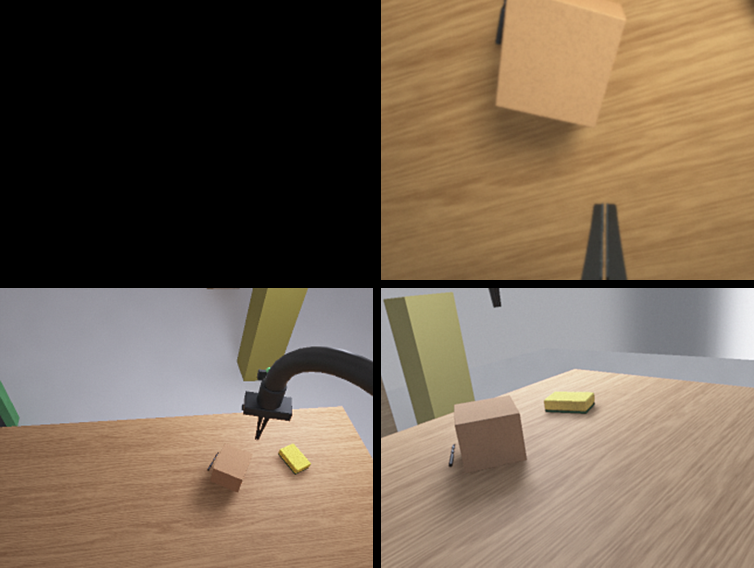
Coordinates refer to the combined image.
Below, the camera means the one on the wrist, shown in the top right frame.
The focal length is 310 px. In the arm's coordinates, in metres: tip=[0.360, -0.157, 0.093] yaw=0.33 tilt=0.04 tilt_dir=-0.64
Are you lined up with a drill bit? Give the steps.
Drill bit: at (500, 25)
Spot straight below the gripper: (602, 88)
Gap right in the image ≈ -0.102 m
Gap up in the image ≈ 0.037 m
Image right, in the arm's axes = (cos(yaw), sin(yaw)) = (cos(0.33), sin(0.33)) = (0.946, 0.324)
Image up, in the arm's axes = (-sin(yaw), cos(yaw)) = (-0.324, 0.946)
Move = gap right × image right + gap up × image up = -0.102 × (0.946, 0.324) + 0.037 × (-0.324, 0.946) = (-0.108, 0.002) m
Target = tip + move = (0.360, -0.157) + (-0.108, 0.002) = (0.252, -0.155) m
Length of the move = √((-0.108)² + 0.002²) = 0.108 m
Lined up (within 0.02 m)? 0.108 ≥ 0.02, so no
